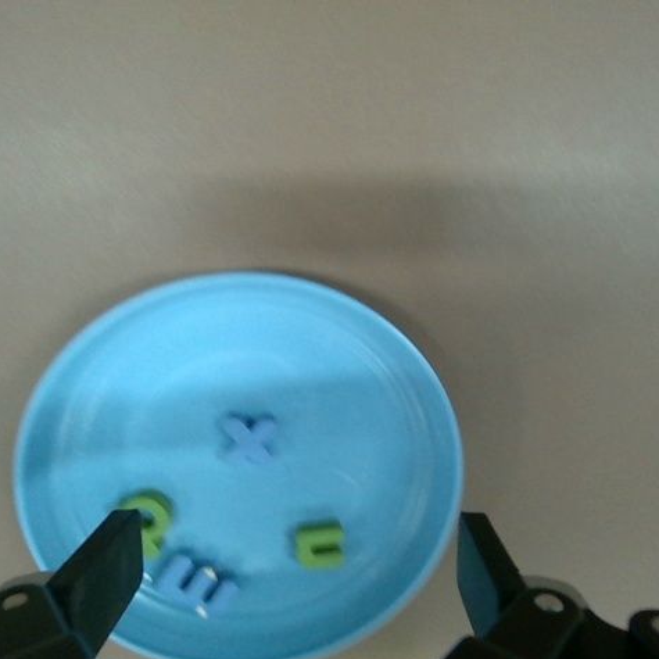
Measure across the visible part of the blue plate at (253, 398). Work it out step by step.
Physical span ≈ 19.6 cm
Edge pixels: (15, 468), (461, 468)
Span in pixels = 461 - 15 = 446 px
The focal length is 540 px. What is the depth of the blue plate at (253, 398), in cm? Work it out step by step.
Depth = focal length × physical span / span in pixels = 540 × 19.6 / 446 = 23.7 cm
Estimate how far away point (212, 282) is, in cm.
21.5
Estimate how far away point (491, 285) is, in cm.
26.1
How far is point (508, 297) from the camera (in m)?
0.26
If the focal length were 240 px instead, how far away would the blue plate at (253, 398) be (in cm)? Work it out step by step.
Depth = focal length × physical span / span in pixels = 240 × 19.6 / 446 = 10.5 cm
